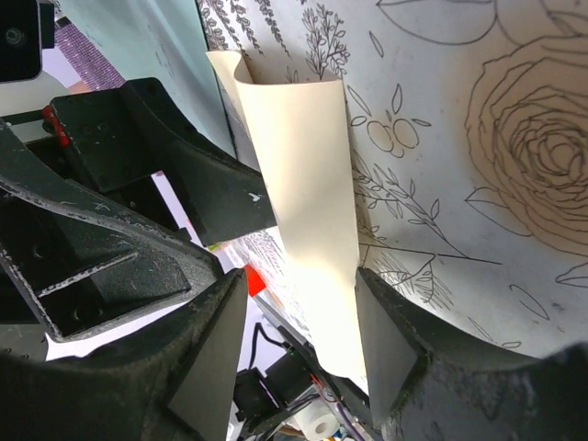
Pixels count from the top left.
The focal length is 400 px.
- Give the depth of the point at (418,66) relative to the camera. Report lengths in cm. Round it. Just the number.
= 8
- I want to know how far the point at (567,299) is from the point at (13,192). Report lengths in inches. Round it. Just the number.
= 7
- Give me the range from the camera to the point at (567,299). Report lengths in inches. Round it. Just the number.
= 3
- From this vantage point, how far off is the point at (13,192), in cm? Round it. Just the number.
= 14
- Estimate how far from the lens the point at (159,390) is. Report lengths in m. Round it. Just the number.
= 0.06
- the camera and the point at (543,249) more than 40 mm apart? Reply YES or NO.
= YES
